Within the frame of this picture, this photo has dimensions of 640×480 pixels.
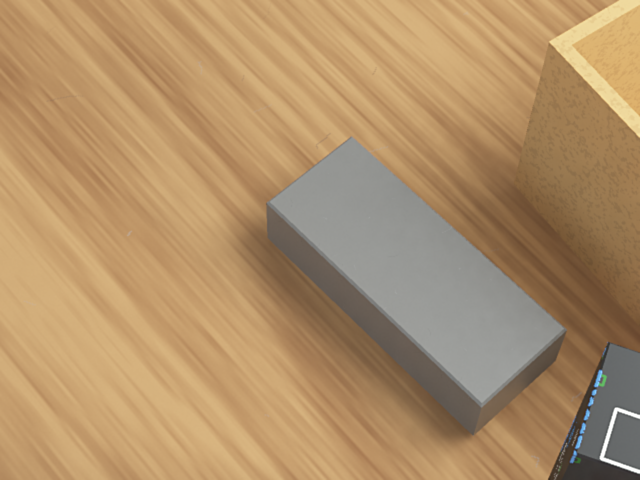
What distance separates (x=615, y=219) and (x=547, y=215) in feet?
0.206

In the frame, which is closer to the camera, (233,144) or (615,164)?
(615,164)

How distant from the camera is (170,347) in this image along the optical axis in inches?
27.49

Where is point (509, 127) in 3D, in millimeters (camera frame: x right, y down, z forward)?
(99, -59, 762)

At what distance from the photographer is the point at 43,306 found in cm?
70.8

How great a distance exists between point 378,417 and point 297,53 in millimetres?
212

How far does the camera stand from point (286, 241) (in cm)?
70.8

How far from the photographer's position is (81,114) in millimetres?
762

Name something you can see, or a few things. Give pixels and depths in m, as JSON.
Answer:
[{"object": "block", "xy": [414, 284], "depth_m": 0.675}]

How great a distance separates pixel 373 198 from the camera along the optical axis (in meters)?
0.697

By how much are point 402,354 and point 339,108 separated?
15.1cm

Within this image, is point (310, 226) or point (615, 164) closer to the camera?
point (615, 164)

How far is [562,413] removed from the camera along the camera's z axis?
0.685 meters

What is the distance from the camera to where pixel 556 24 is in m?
0.795

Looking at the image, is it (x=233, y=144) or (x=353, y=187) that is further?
(x=233, y=144)

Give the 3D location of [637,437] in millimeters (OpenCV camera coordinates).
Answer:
(105, 66, 485)

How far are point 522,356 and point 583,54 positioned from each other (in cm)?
13.8

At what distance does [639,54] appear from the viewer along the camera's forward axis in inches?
27.39
